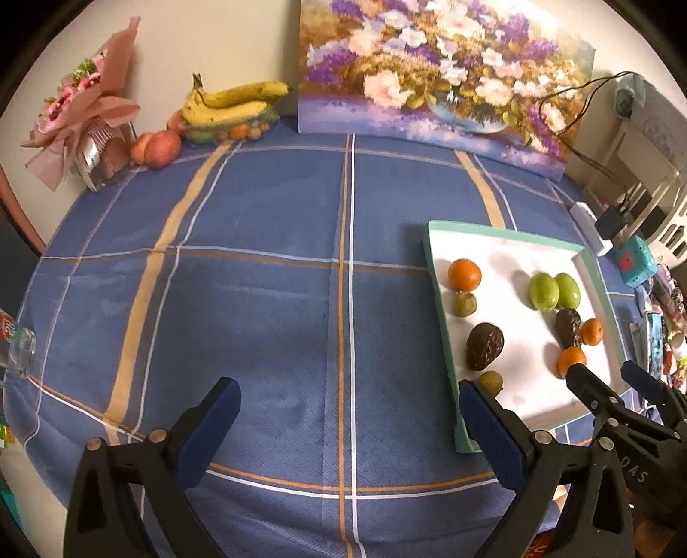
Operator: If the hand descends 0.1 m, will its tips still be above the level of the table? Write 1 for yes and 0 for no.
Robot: 0
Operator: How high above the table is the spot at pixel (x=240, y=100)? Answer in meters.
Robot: 0.068
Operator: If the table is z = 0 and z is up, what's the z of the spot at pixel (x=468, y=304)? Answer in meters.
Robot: 0.018
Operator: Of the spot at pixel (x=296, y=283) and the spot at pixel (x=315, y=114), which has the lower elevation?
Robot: spot at pixel (x=296, y=283)
